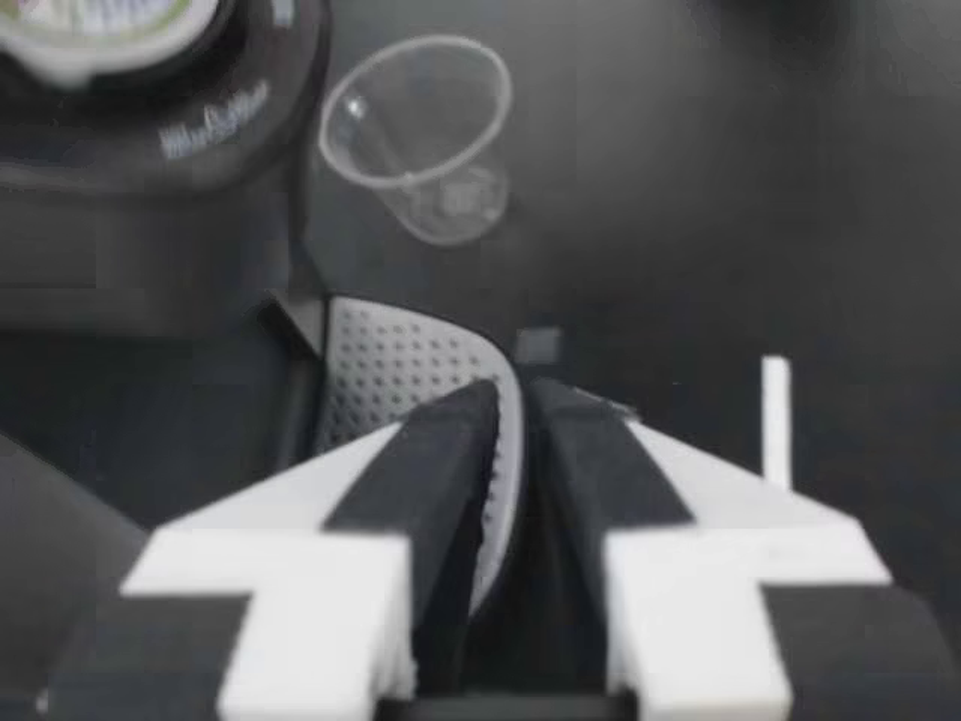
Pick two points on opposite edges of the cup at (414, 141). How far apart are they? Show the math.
Actual span: about 10.1 cm
Endpoints: (411, 232), (419, 38)
Span in the image = sqrt((419 - 411)^2 + (232 - 38)^2) = 194 px
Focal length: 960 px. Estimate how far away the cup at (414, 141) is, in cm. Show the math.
Depth = focal length * actual span / span in the image = 960 * 10.1 / 194 = 50.0 cm
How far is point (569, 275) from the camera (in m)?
0.484
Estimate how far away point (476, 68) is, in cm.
50.0
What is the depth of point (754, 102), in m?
0.509
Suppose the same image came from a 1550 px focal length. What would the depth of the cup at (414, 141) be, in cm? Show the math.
Depth = focal length * actual span / span in the image = 1550 * 10.1 / 194 = 80.7 cm
